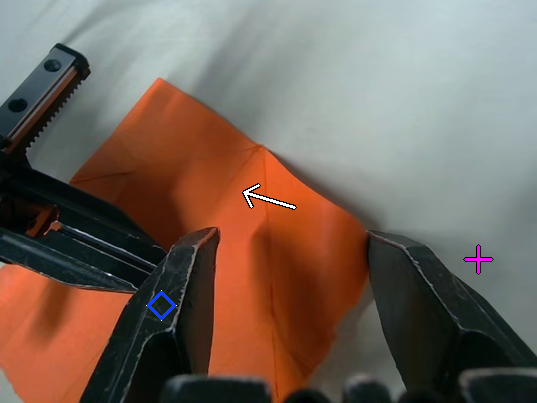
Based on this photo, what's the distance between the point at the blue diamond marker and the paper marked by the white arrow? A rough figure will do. 0.07 m.
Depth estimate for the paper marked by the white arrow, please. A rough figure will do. 0.13 m.
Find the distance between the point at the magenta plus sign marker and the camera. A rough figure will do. 0.09 m.
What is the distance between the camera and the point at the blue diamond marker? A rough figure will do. 0.06 m.
